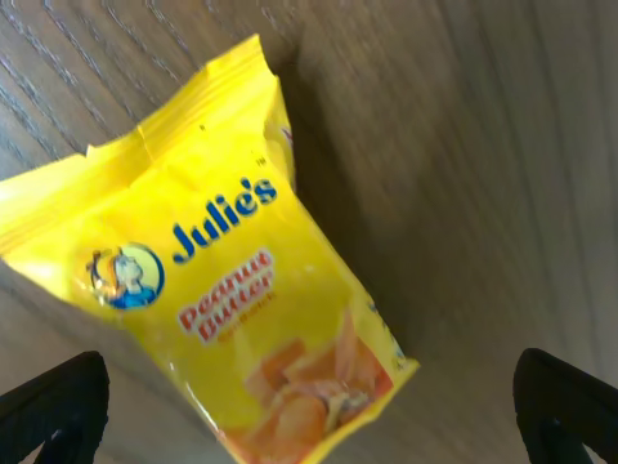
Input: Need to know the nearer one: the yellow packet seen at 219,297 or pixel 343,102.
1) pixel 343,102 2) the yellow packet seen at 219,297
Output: 2
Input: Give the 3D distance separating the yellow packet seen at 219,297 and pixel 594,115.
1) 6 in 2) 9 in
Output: 1
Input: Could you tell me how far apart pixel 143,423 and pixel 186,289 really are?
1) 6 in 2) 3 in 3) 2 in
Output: 2
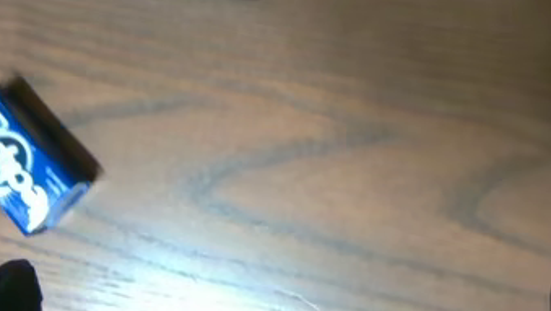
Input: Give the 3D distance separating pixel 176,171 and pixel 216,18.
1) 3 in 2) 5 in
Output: 1
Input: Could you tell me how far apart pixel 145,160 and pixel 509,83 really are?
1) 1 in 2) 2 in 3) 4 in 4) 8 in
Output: 4
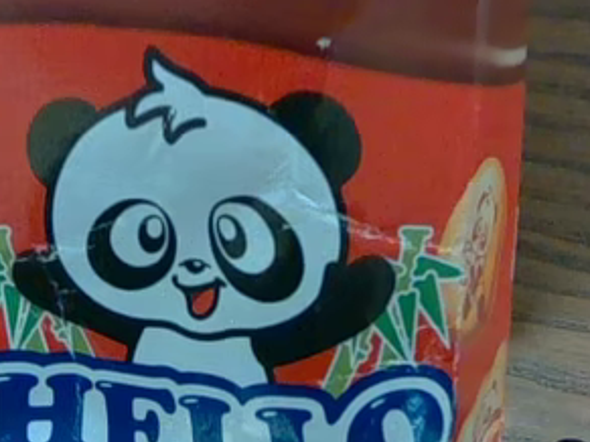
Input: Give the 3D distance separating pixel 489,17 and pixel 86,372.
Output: 2 in.
